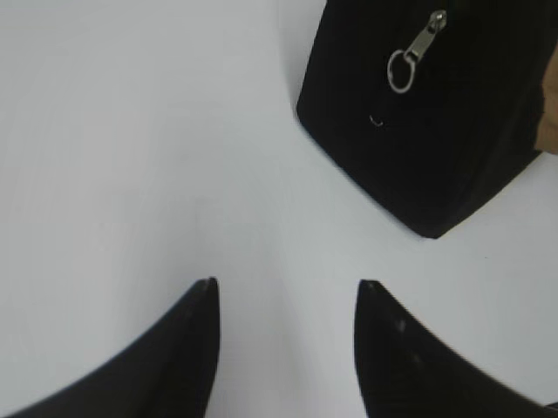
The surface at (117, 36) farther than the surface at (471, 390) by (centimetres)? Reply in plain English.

35.4cm more distance.

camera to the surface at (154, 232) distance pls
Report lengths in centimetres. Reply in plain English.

I'd estimate 35.0cm.

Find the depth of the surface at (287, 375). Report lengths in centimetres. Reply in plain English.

Maybe 30.1cm.

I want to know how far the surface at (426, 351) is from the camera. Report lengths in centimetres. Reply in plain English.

The camera is 8.2cm from the surface at (426, 351).

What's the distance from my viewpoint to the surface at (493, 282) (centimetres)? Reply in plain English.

30.7cm, roughly.

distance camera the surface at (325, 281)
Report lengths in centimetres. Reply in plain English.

It's 32.1cm away.

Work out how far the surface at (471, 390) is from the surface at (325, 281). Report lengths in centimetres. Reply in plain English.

Approximately 25.4cm.

